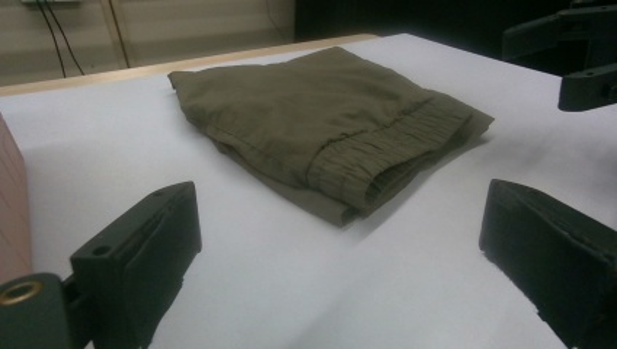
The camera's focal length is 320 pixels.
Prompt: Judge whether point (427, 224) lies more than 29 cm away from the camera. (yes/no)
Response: No.

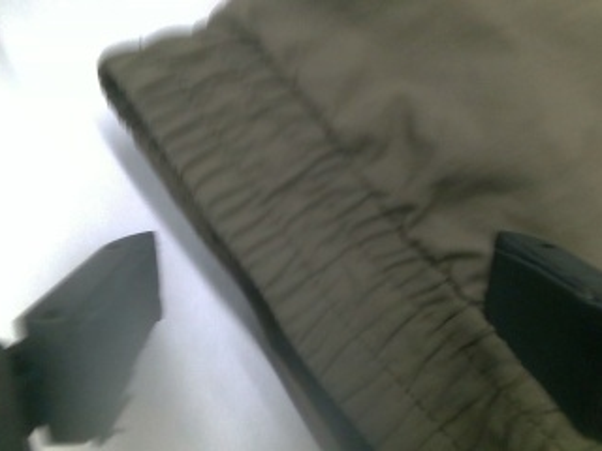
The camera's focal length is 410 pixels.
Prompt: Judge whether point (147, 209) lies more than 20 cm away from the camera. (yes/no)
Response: No.

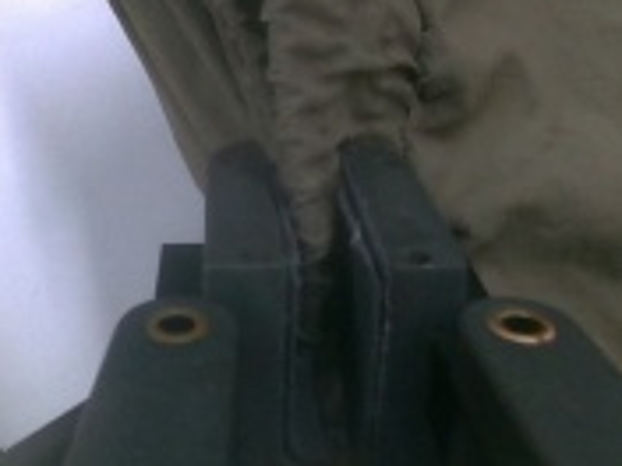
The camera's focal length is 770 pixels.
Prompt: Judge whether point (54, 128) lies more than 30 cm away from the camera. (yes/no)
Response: No.

